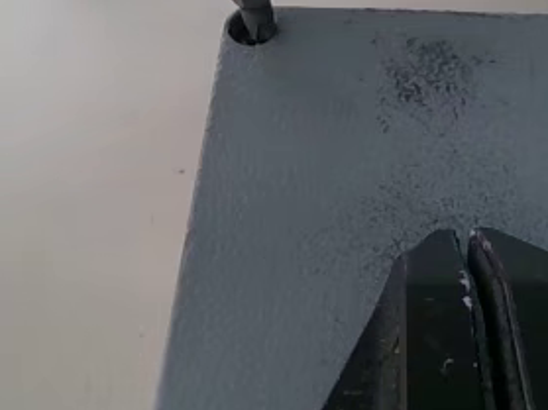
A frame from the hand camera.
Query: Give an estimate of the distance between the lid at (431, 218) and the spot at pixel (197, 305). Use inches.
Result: 1.3 in
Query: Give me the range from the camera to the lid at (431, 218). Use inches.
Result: 4.1 in
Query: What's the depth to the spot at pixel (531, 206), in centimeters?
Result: 10.2 cm
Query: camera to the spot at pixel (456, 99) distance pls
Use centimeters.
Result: 11.1 cm
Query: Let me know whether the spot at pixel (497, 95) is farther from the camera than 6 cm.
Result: yes
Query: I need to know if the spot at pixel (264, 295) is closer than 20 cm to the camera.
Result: yes
